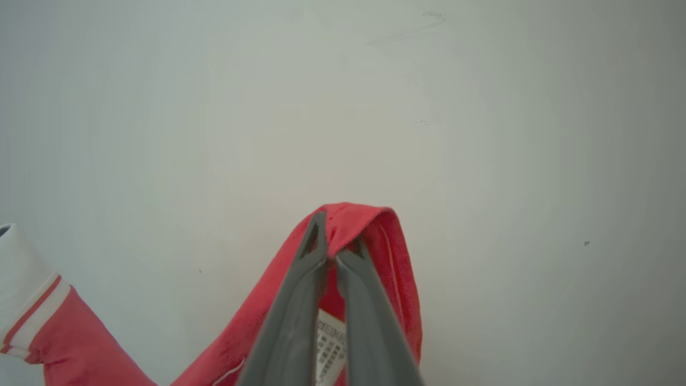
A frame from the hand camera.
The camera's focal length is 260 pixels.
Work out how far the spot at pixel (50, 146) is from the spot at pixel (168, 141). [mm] Roughly 301 mm in a straight line.
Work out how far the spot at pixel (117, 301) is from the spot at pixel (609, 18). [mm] Roughly 921 mm in a straight line.
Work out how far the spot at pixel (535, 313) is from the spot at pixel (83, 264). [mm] Roughly 866 mm in a straight line.
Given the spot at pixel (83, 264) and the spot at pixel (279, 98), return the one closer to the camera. It looks like the spot at pixel (279, 98) is nearer.
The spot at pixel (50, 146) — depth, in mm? It's roughly 493 mm from the lens.
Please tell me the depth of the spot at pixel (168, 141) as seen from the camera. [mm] It's roughly 431 mm from the lens.
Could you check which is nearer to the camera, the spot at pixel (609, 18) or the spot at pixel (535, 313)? The spot at pixel (609, 18) sits closer.
